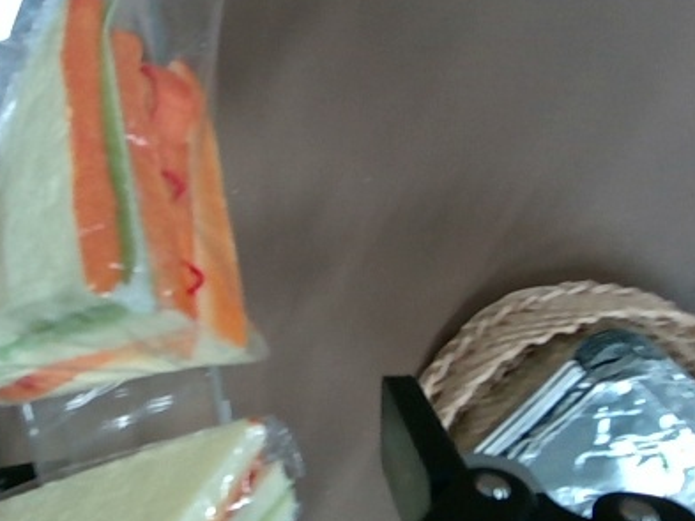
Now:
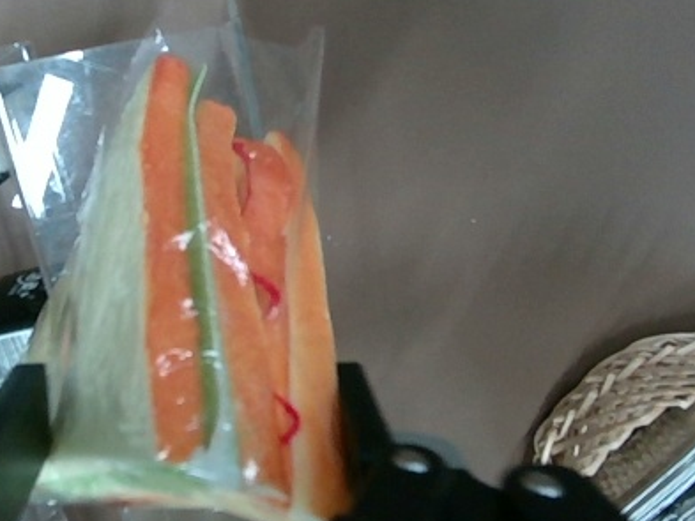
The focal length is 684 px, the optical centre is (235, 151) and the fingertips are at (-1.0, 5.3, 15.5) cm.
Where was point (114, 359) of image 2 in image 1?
[40, 226]
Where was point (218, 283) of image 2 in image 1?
[132, 168]
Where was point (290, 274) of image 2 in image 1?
[193, 172]
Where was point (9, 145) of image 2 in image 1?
out of view
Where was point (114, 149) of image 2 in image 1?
[34, 64]
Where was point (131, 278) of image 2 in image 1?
[55, 160]
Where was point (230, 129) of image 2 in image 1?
[138, 55]
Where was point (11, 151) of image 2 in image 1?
out of view
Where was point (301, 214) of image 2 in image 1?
[201, 127]
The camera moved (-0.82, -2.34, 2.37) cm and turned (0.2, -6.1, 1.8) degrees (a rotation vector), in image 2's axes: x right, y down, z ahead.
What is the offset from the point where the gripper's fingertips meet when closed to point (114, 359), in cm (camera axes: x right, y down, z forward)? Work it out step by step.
Same point in image 1: (40, 226)
Lens distortion: small
Without the rotation = (40, 226) rotated by (-0.2, 6.1, -1.8) degrees = (119, 231)
Parallax in y = 231 - 359 = -128 px
Pixels from centre = 231 - 151 = 80 px
Depth = (focal length · move down - pixels from centre · move ahead) / parallax = (684 · (-2.34) - 80 · 2.37) / (-128) = (-1600.56 - 189.6) / (-128) = -1790.16 / (-128) = 14.0 cm
Right of the camera = (x - centre x) · depth / focal length = (114 - 235) · 14.0 / 684 = -2.5 cm
Down from the camera = (y - centre y) · depth / focal length = (359 - 151) · 14.0 / 684 = 4.3 cm
From the fingertips = (right, down, depth) - fingertips = (-2.5, 4.3, 14.0) - (-1.0, 5.3, 15.5) = (-1.5, -1.0, -1.5) cm
If I closed now, would that point be between the fingertips? maybe
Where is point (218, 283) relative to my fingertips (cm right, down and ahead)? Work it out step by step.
Same point in image 1: (132, 168)
Lens distortion: small
Without the rotation = (132, 168) rotated by (-0.2, 6.1, -1.8) degrees = (206, 172)
Parallax in y = 172 - 283 = -111 px
Pixels from centre = 172 - 151 = 21 px
Depth = (focal length · move down - pixels from centre · move ahead) / parallax = (684 · (-2.34) - 21 · 2.37) / (-111) = (-1600.56 - 49.77) / (-111) = -1650.33 / (-111) = 14.9 cm
Right of the camera = (x - centre x) · depth / focal length = (218 - 235) · 14.9 / 684 = -0.4 cm
Down from the camera = (y - centre y) · depth / focal length = (283 - 151) · 14.9 / 684 = 2.9 cm
From the fingertips = (right, down, depth) - fingertips = (-0.4, 2.9, 14.9) - (-1.0, 5.3, 15.5) = (0.6, -2.4, -0.6) cm
If I closed now, would that point be between the fingertips? no
